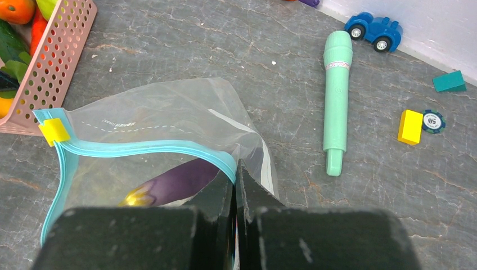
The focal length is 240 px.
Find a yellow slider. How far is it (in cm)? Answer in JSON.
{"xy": [54, 130], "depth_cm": 13.7}
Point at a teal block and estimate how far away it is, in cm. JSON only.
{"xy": [450, 81], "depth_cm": 38.7}
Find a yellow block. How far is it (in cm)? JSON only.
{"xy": [410, 126], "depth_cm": 36.6}
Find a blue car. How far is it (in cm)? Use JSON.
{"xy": [374, 30], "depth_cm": 41.5}
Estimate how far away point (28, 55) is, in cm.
40.0
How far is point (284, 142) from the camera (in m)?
0.38
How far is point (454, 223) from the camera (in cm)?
33.1
